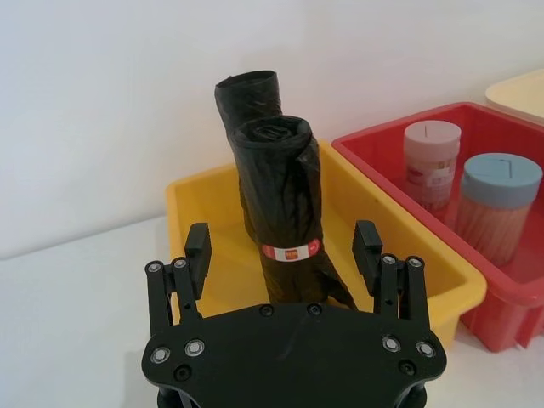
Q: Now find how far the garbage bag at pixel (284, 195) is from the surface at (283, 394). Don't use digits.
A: Eleven centimetres
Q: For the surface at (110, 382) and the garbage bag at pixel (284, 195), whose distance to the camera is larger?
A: The surface at (110, 382)
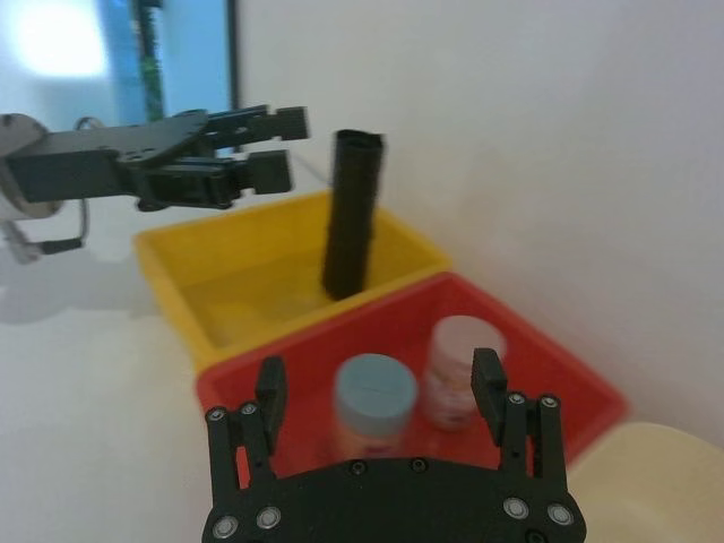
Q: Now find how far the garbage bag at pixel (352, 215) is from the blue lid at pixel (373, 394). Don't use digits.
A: Seventeen centimetres
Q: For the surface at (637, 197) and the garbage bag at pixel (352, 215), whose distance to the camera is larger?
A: The garbage bag at pixel (352, 215)
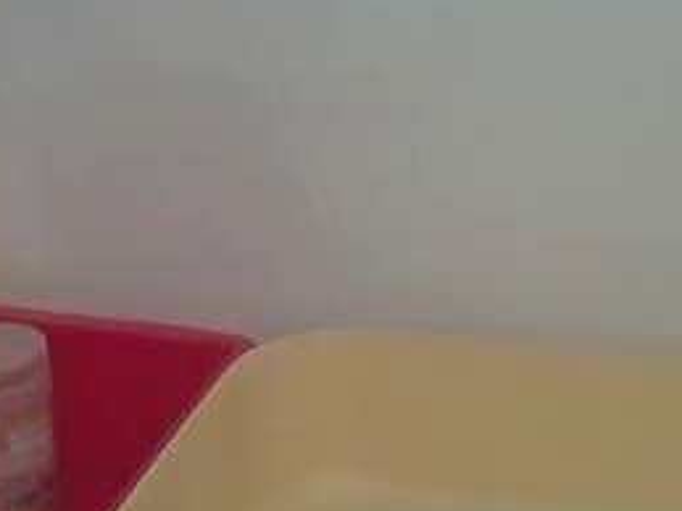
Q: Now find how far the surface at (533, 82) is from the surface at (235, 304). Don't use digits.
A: Eighteen centimetres
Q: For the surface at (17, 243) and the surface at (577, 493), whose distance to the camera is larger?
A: The surface at (17, 243)
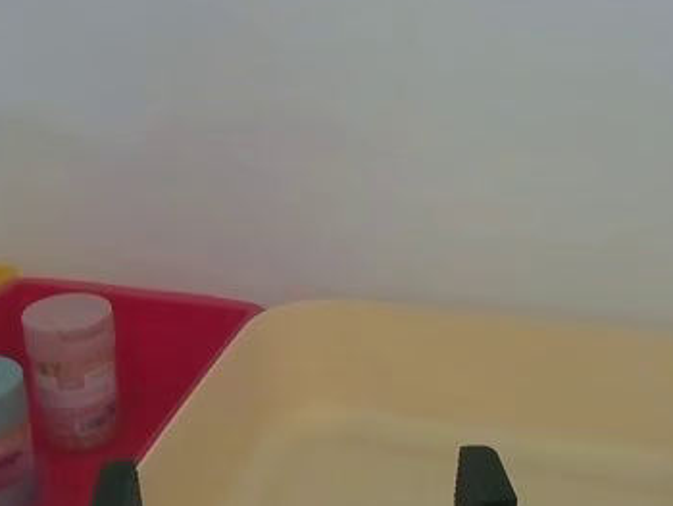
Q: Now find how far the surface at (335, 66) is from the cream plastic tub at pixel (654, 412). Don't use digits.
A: Twenty-six centimetres
